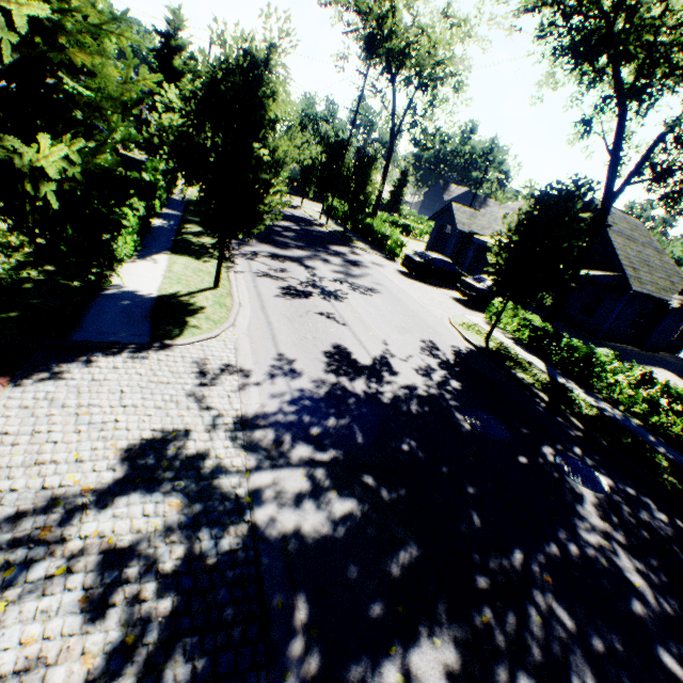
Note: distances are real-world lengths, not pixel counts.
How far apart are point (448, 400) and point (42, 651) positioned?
7.92 m

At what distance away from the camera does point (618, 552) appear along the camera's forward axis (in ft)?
18.9

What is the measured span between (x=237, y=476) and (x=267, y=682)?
2265 mm

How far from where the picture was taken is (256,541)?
4094 millimetres

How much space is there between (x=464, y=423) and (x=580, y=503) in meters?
2.53

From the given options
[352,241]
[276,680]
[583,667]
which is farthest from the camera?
[352,241]

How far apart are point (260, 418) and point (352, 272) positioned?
13.1 meters

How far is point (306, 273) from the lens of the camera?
15227 millimetres

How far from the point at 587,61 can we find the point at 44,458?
61.2 ft

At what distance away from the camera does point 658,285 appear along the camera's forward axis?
71.5 feet

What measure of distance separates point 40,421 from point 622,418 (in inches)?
573

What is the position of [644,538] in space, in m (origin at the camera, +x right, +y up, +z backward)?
(5.56, -3.62, -6.28)

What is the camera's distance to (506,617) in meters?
4.20

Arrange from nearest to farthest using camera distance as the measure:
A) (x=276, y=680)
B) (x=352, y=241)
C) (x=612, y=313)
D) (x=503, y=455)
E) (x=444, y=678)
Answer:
(x=276, y=680), (x=444, y=678), (x=503, y=455), (x=612, y=313), (x=352, y=241)

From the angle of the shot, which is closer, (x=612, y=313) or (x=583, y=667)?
(x=583, y=667)

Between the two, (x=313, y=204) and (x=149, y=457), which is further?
(x=313, y=204)

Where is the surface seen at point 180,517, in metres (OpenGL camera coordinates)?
(-1.91, -2.08, -4.05)

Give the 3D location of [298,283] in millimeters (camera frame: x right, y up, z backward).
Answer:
(-1726, 2323, -13641)

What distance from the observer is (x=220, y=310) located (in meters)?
9.19

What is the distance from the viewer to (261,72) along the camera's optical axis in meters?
7.72

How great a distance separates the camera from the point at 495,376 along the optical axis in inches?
440

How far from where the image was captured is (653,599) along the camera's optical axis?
16.8 feet

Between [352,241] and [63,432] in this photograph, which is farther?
[352,241]
